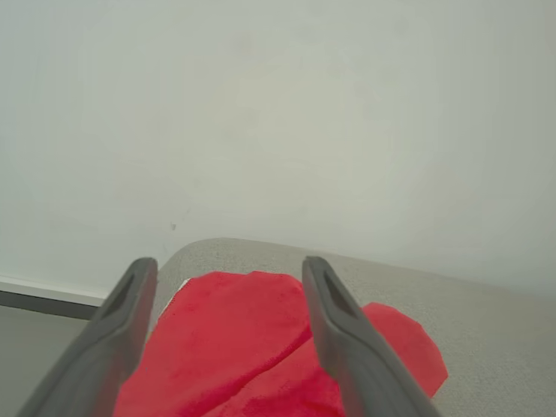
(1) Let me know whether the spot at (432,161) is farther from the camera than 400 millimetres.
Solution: Yes
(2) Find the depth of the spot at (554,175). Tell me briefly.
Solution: Around 663 millimetres.
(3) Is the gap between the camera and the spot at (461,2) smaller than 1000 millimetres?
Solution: Yes
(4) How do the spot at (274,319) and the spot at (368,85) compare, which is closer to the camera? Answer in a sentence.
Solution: The closer one is the spot at (274,319).
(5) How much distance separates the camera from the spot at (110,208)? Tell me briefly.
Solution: Roughly 613 millimetres.
